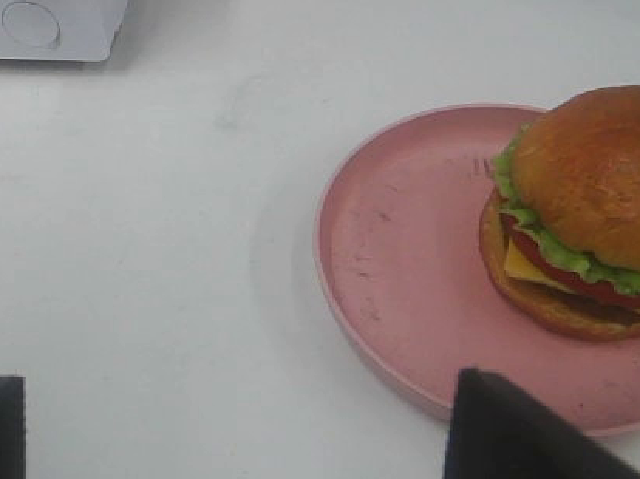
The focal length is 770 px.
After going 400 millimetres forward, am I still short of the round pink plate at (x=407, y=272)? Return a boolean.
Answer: false
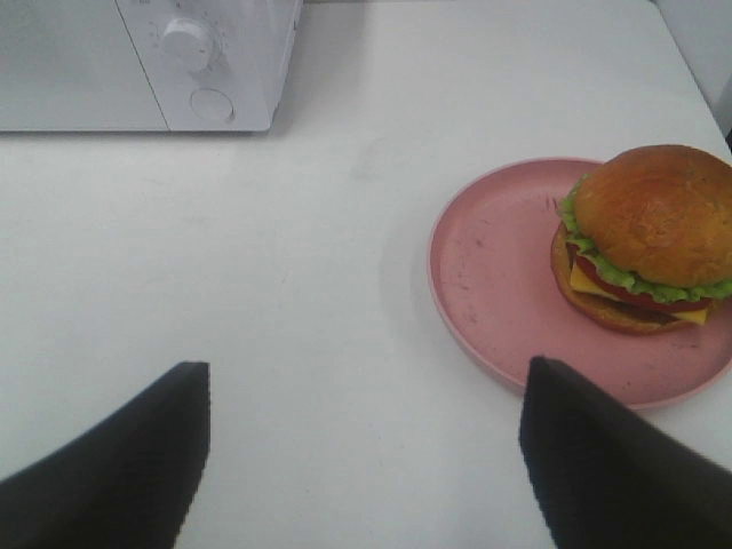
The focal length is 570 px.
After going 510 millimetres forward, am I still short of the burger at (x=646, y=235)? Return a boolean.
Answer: false
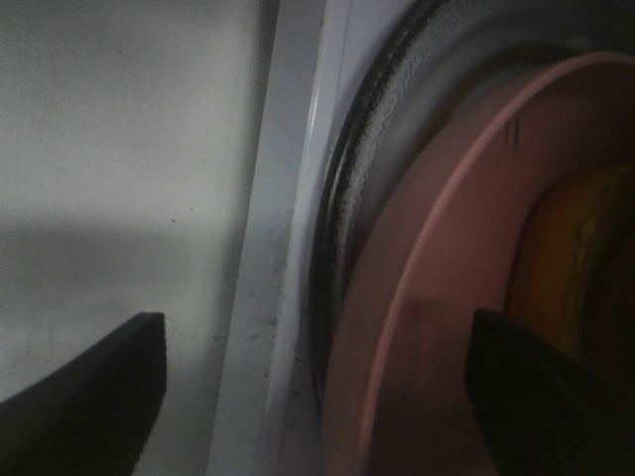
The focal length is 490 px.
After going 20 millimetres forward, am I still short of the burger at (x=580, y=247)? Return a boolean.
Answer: true
